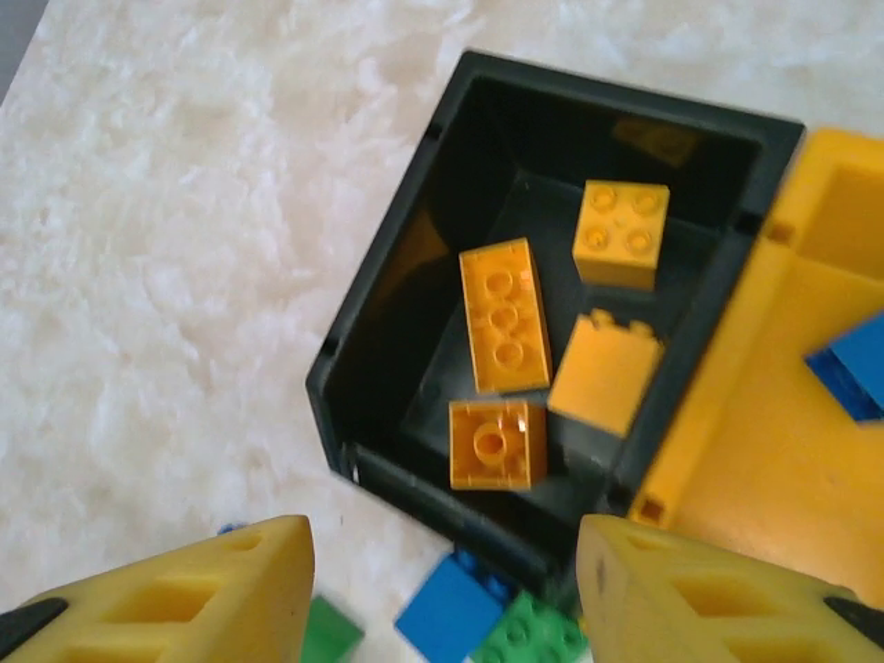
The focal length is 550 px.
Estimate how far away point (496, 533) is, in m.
0.203
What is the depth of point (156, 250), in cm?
35.1
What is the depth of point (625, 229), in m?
0.210
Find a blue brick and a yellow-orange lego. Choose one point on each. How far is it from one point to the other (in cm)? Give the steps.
Blue brick: pixel (452, 613), depth ~ 21.7 cm
Yellow-orange lego: pixel (502, 290), depth ~ 24.2 cm
Gap across the image ~ 13.4 cm
Depth gap = 24.2 - 21.7 = 2.5 cm
Total distance = sqrt(gap across the image**2 + depth gap**2) = sqrt(13.4**2 + 2.5**2) = 13.6 cm
